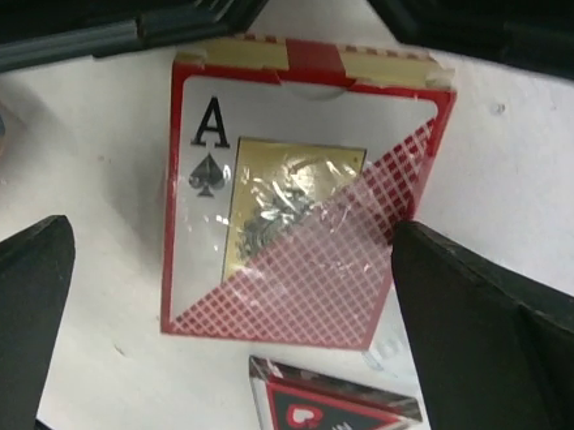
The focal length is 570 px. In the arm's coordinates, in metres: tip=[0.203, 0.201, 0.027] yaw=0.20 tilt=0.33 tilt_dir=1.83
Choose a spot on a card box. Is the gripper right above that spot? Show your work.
Card box: pixel (294, 197)
Where the gripper would land: (230, 228)
Error right in the picture ≈ 0.016 m
Error up in the picture ≈ 0.011 m
Picture right, in the arm's axes = (cos(yaw), sin(yaw)) = (cos(0.20), sin(0.20)) = (0.980, 0.199)
Picture up, in the arm's axes = (-sin(yaw), cos(yaw)) = (-0.199, 0.980)
Move = error right × picture right + error up × picture up = 0.016 × (0.980, 0.199) + 0.011 × (-0.199, 0.980) = (0.013, 0.014) m
Target = tip + move = (0.203, 0.201) + (0.013, 0.014) = (0.216, 0.215) m
Length of the move = √(0.013² + 0.014²) = 0.019 m
Lined up (within 0.02 m)? 0.019 < 0.02, so yes
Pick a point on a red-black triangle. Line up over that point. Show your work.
Red-black triangle: pixel (326, 422)
Where the gripper would land: (230, 228)
Error right in the picture ≈ 0.035 m
Error up in the picture ≈ -0.105 m
Picture right, in the arm's axes = (cos(yaw), sin(yaw)) = (cos(0.20), sin(0.20)) = (0.980, 0.199)
Picture up, in the arm's axes = (-sin(yaw), cos(yaw)) = (-0.199, 0.980)
Move = error right × picture right + error up × picture up = 0.035 × (0.980, 0.199) + (-0.105) × (-0.199, 0.980) = (0.055, -0.096) m
Target = tip + move = (0.203, 0.201) + (0.055, -0.096) = (0.258, 0.105) m
Length of the move = √(0.055² + (-0.096)²) = 0.111 m
Lined up before the move (within 0.02 m)? 0.111 ≥ 0.02, so no
